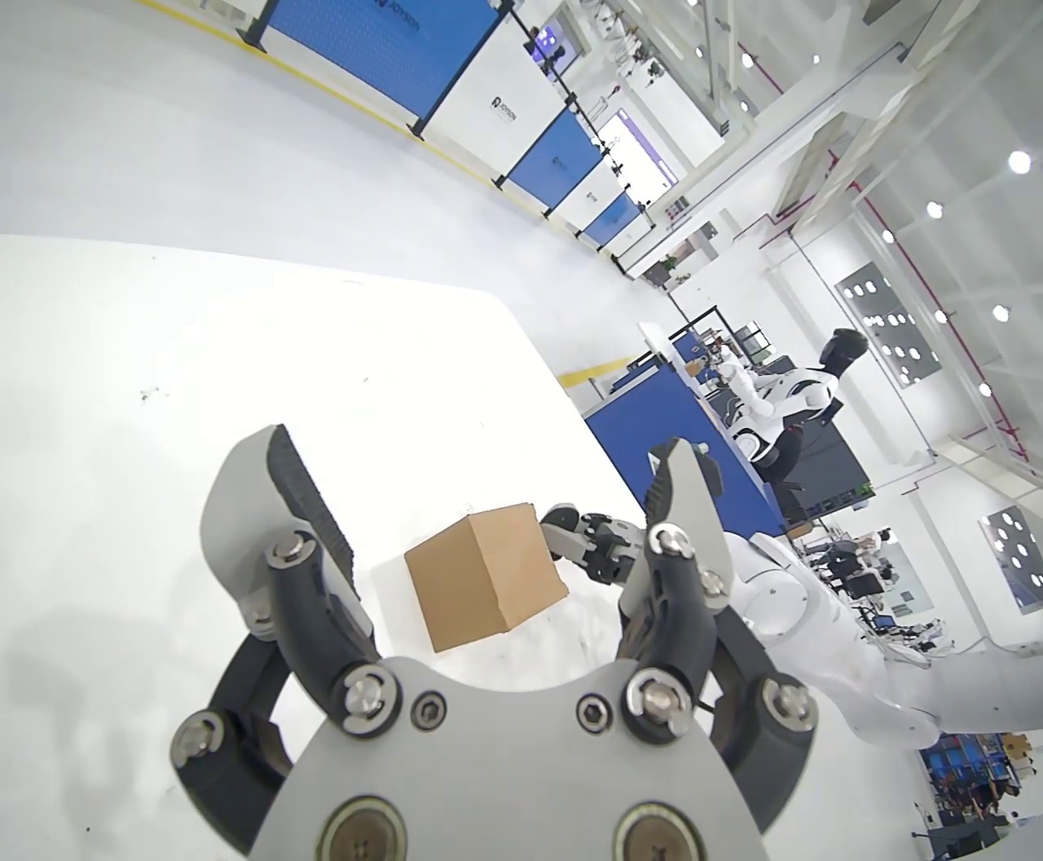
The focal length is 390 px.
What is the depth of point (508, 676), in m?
0.331
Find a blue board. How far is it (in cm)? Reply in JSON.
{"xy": [563, 156], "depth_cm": 440.0}
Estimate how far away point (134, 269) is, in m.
0.267
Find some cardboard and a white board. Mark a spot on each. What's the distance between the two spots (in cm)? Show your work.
Cardboard: pixel (486, 572), depth ≈ 26.8 cm
White board: pixel (501, 103), depth ≈ 333.6 cm
Difference in the image plane ≈ 309.2 cm
Depth difference = 333.6 − 26.8 = 306.8 cm
Straight-line distance = √(difference in the image plane² + depth difference²) = √(309.2² + 306.8²) = 435.6 cm
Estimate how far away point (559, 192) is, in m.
4.974
